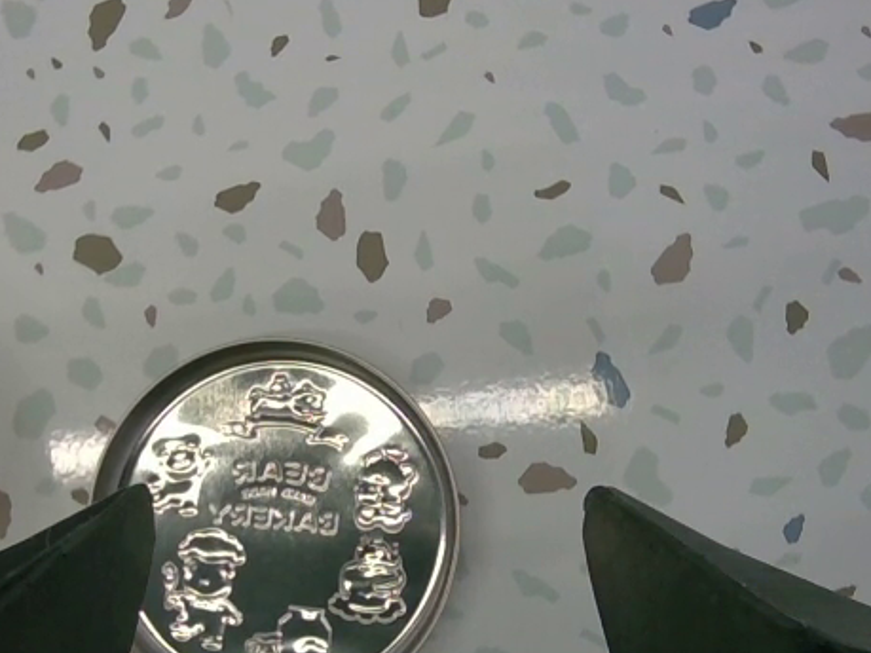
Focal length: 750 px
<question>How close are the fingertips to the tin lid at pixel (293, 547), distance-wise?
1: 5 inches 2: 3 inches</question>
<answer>1</answer>
